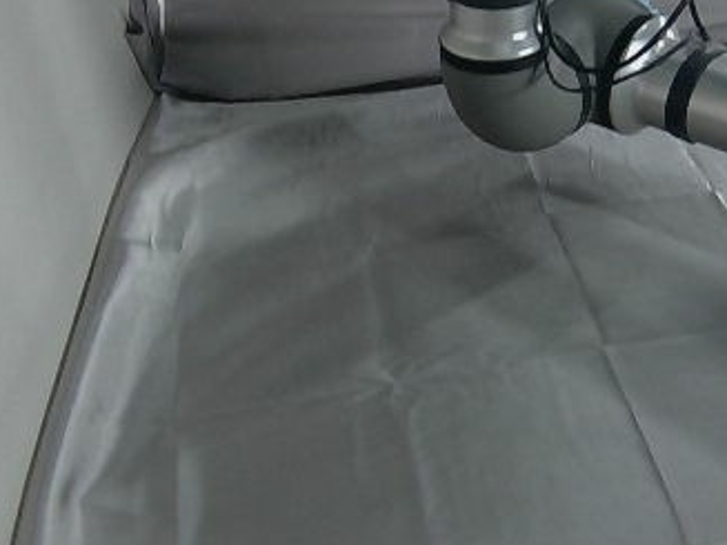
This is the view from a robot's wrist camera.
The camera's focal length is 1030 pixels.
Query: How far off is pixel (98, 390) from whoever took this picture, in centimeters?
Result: 86.3 cm
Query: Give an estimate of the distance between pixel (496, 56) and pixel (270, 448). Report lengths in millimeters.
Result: 368 mm
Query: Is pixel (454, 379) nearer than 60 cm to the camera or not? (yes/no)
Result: no
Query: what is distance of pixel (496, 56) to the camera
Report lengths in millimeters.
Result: 838 mm
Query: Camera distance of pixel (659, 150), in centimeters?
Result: 113.4 cm
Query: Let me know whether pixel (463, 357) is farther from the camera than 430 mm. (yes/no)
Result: yes
